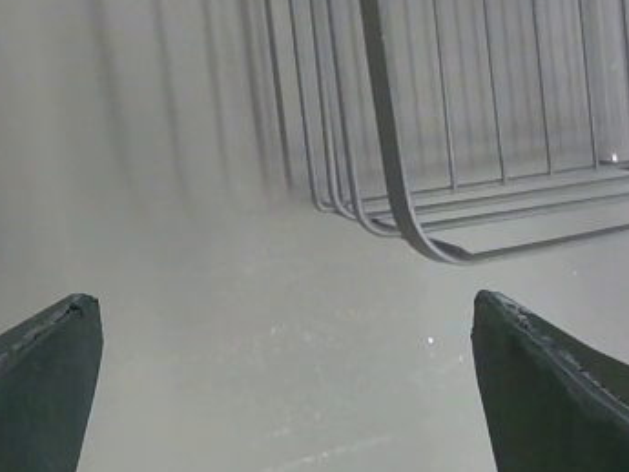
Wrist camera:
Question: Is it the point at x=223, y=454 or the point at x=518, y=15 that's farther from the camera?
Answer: The point at x=518, y=15

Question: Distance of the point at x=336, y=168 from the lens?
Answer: 0.326 metres

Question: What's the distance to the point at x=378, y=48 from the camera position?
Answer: 0.206 metres

